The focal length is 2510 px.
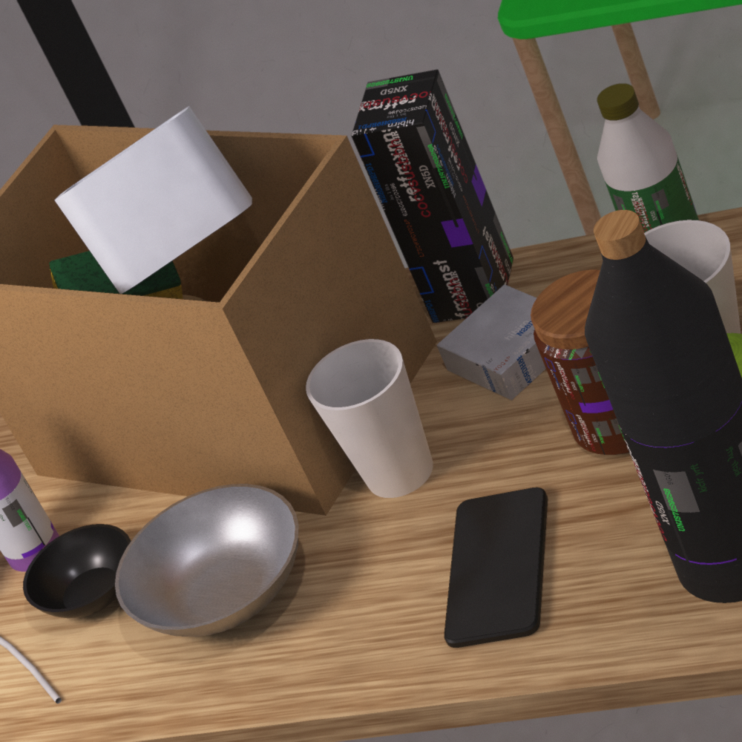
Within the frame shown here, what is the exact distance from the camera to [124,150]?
6.594 ft

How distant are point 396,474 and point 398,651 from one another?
16.4 cm

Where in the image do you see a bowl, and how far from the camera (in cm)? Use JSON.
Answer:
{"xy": [76, 571], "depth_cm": 201.5}

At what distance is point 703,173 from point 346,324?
174.0 cm

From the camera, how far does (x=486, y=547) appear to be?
1.87 meters

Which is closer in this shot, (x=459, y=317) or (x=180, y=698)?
(x=180, y=698)

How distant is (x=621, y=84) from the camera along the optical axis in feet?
6.41

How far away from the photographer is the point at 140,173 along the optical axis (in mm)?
1916

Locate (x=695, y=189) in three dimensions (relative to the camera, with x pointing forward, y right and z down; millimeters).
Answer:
(3601, 465, -260)

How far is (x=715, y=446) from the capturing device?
65.54 inches

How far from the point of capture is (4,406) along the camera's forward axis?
208.1cm

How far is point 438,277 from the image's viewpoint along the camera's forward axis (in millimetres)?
2069

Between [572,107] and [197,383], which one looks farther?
[572,107]

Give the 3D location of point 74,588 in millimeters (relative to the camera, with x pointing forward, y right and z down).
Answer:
(2004, -236, 173)

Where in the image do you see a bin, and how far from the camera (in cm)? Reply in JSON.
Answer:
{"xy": [154, 200], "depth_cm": 191.9}

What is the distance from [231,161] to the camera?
203.1 cm

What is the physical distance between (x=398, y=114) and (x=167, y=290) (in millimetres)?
235

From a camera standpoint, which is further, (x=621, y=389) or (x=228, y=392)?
(x=228, y=392)

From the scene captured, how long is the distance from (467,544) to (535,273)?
31.9 centimetres
